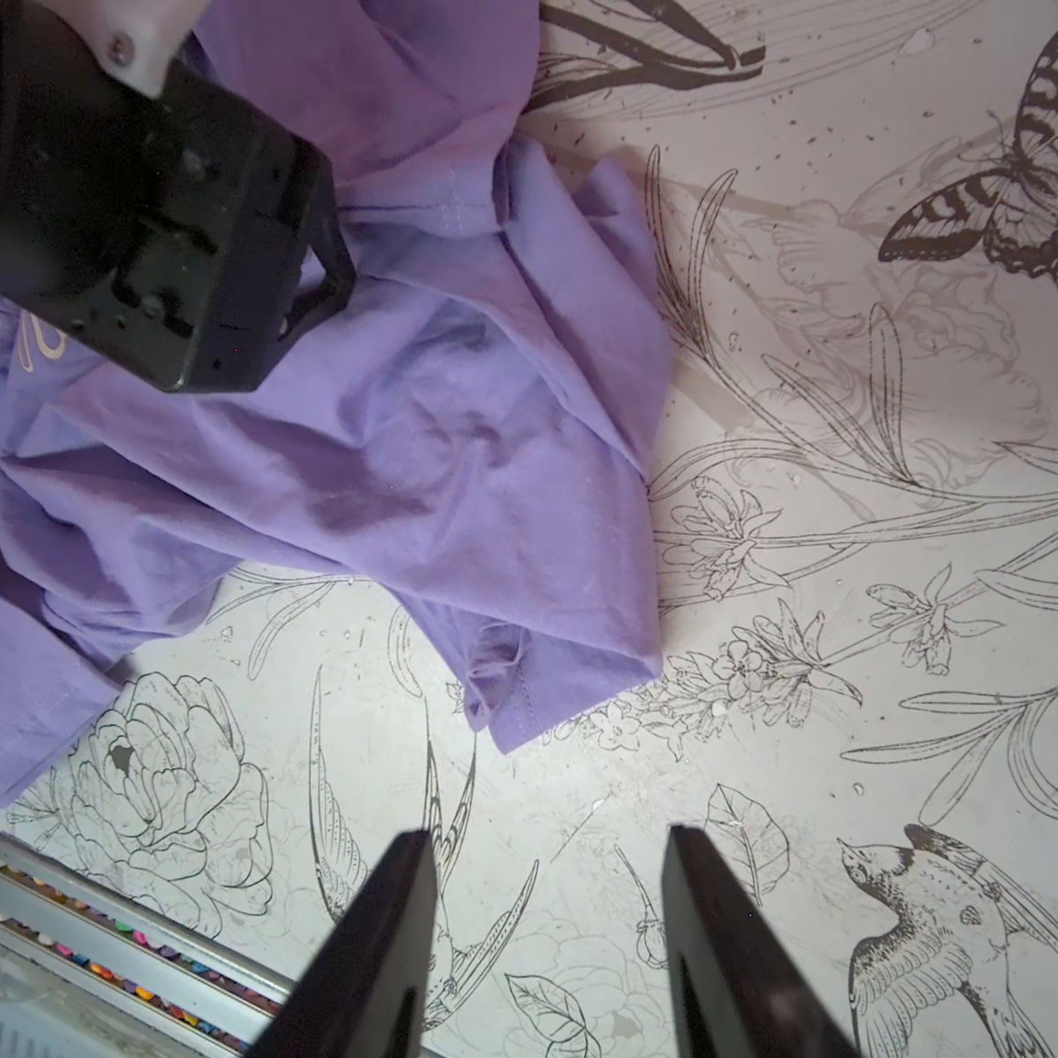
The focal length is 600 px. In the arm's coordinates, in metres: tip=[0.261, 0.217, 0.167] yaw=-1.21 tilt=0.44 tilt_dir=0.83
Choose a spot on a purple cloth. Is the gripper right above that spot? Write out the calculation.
Purple cloth: pixel (433, 455)
Spot straight below the gripper: (626, 646)
Error right in the picture ≈ -0.078 m
Error up in the picture ≈ 0.066 m
Picture right, in the arm's axes = (cos(yaw), sin(yaw)) = (cos(-1.21), sin(-1.21)) = (0.353, -0.936)
Picture up, in the arm's axes = (-sin(yaw), cos(yaw)) = (0.936, 0.353)
Move = error right × picture right + error up × picture up = -0.078 × (0.353, -0.936) + 0.066 × (0.936, 0.353) = (0.034, 0.096) m
Target = tip + move = (0.261, 0.217) + (0.034, 0.096) = (0.295, 0.313) m
Distance to move = √(0.034² + 0.096²) = 0.102 m
Lined up (within 0.02 m)? 0.102 ≥ 0.02, so no
